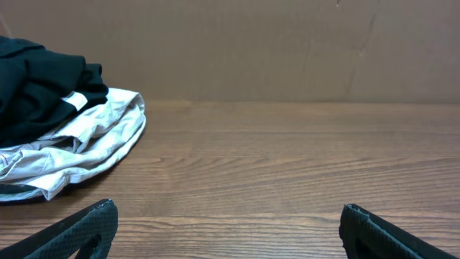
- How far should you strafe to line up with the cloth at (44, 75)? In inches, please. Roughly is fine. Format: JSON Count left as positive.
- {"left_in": 10}
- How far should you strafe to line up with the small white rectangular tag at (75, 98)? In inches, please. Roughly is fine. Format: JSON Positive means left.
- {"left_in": 9}
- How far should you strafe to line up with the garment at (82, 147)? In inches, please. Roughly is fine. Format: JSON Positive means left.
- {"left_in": 8}
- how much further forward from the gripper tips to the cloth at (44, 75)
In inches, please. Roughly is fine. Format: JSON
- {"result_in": 9}
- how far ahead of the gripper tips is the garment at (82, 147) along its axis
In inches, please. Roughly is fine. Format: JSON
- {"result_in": 8}
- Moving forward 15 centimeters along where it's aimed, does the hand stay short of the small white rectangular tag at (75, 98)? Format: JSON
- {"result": true}
